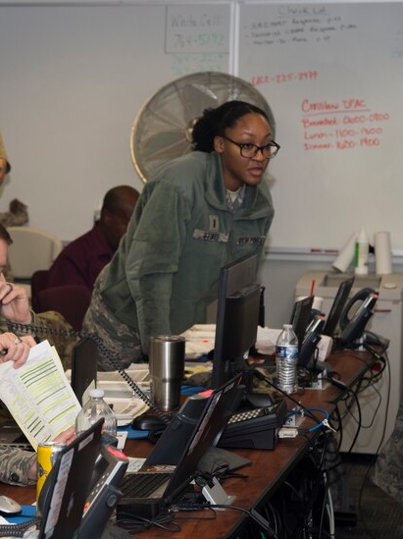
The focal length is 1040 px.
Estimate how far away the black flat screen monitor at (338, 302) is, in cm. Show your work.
Endpoints: (350, 277), (327, 335)
Real span ≈ 25.3 cm
Apparent span = √((350 − 327)² + (335 − 277)²) = 62 px
Depth = focal length × real span / apparent span = 1040 × 25.3 / 62 = 424.4 cm
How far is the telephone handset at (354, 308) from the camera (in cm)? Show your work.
Endpoints: (339, 326), (376, 291)
Real span ≈ 22.2 cm
Apparent span = √((376 − 339)² + (326 − 291)²) = 51 px
Depth = focal length × real span / apparent span = 1040 × 22.2 / 51 = 452.7 cm
